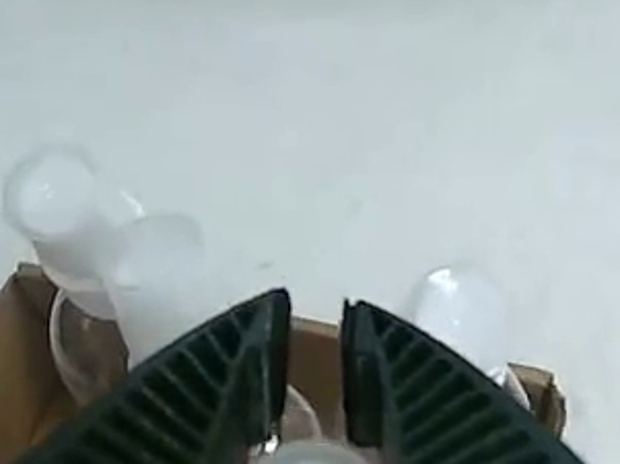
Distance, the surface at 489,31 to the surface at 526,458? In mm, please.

308

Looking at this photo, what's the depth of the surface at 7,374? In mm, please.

280

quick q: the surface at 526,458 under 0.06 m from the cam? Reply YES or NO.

NO

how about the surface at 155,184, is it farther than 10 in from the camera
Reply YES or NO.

YES

